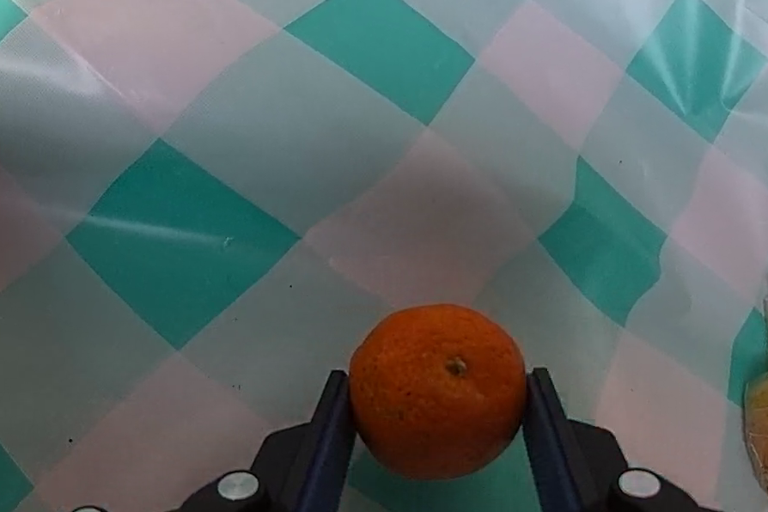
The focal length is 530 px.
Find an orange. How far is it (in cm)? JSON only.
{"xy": [436, 379], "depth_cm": 10.4}
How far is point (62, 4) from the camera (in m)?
0.110
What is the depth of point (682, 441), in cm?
16.9
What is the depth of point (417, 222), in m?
0.165
